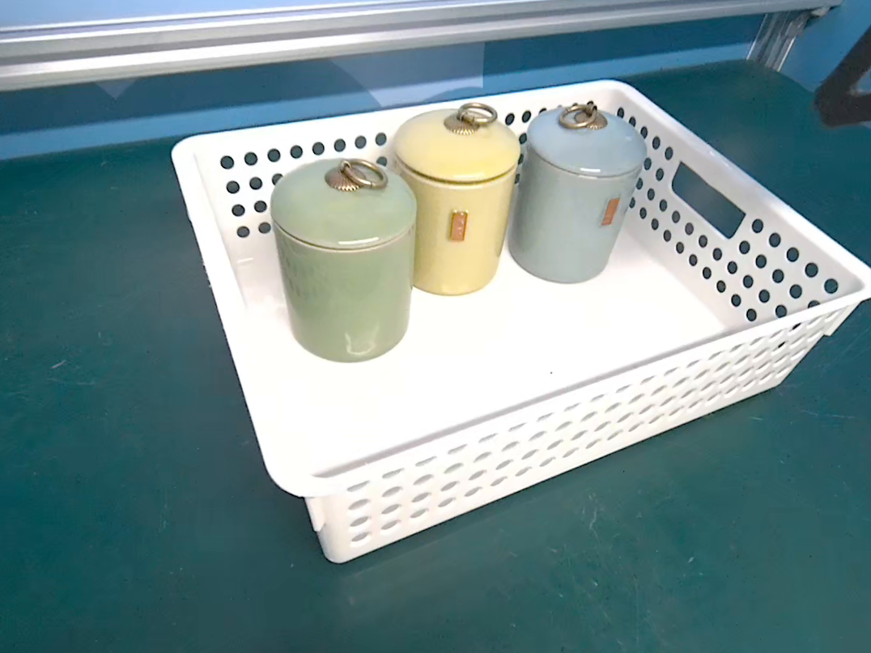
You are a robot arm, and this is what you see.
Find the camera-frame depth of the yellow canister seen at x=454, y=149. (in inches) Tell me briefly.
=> Looks like 12.5 in.
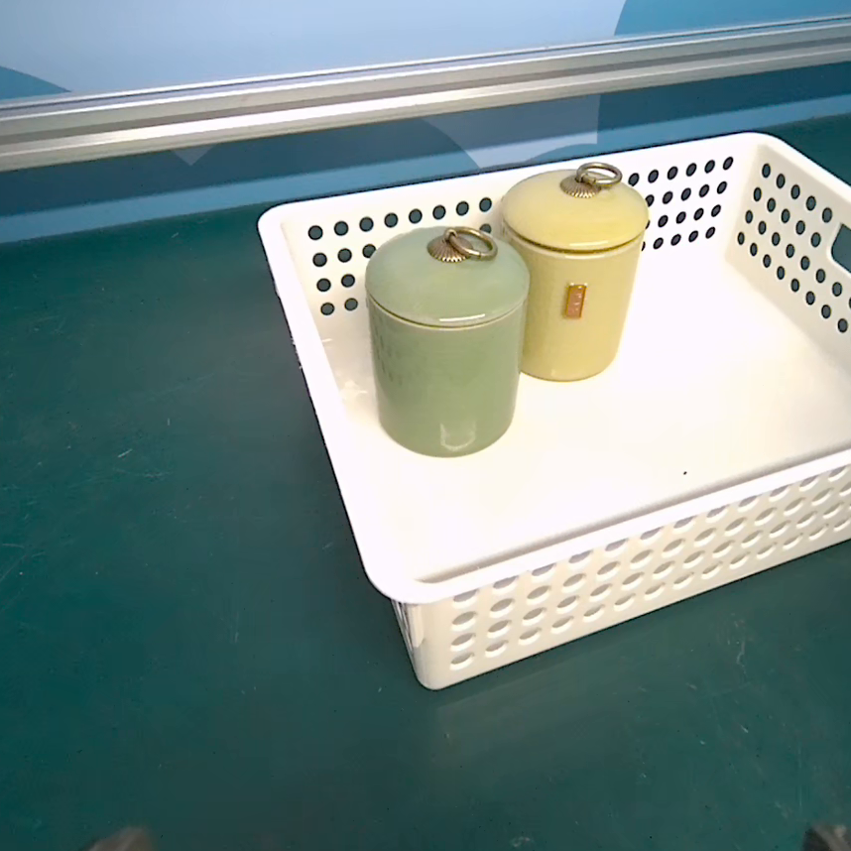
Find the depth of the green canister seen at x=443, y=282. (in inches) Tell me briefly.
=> Looks like 11.9 in.
